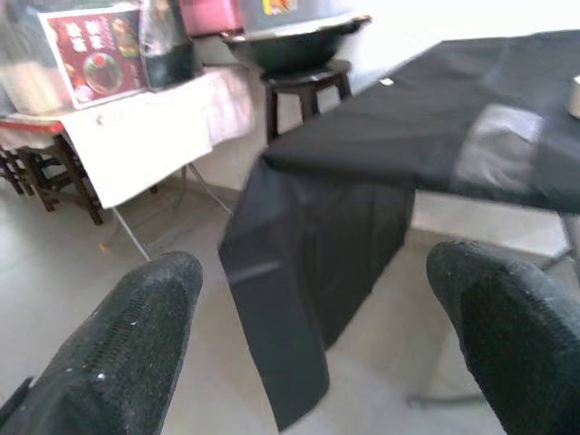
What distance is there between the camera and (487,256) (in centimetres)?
8.1

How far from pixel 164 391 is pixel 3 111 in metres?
1.157

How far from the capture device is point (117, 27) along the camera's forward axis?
838mm

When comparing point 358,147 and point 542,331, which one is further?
point 358,147

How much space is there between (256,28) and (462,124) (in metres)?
0.731

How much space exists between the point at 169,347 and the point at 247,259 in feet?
1.409

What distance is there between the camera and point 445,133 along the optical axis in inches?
15.90

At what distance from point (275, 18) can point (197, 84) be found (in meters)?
0.271

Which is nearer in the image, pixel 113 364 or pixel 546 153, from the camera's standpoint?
pixel 113 364

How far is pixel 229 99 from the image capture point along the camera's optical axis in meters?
1.103

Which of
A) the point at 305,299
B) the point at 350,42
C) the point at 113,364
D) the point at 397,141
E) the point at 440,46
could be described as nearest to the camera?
the point at 113,364

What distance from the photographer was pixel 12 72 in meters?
0.848

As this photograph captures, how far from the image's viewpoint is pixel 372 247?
875 mm

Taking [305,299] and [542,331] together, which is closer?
[542,331]

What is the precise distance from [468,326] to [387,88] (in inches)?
23.55

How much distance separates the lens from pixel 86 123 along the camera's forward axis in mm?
795

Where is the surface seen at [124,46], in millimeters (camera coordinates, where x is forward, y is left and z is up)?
(858, 399, 398)

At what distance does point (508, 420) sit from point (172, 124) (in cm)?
100.3

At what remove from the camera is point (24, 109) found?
89.5 centimetres

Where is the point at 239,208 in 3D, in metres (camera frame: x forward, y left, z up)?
(0.462, 0.069, 0.010)

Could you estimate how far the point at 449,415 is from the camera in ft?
2.614

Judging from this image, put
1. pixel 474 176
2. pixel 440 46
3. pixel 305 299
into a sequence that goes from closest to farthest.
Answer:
1. pixel 474 176
2. pixel 305 299
3. pixel 440 46

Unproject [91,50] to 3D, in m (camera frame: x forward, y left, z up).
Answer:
(0.808, 0.450, 0.367)
